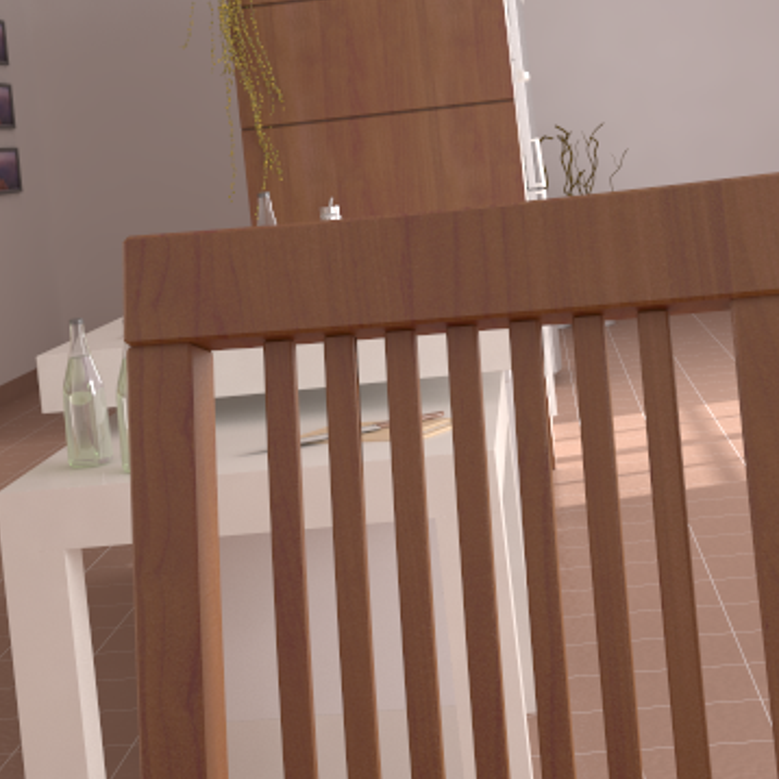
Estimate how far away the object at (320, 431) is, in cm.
302.6
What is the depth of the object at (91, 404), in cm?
304.0
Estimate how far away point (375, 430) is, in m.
3.044
